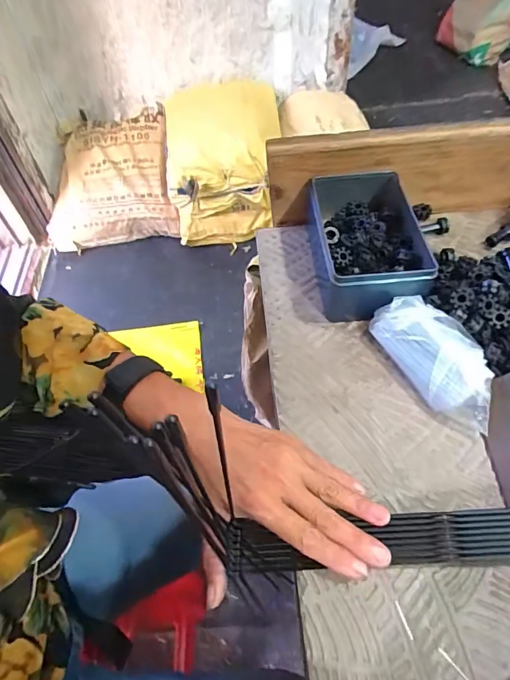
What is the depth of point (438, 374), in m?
0.363
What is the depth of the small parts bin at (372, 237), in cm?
44.7
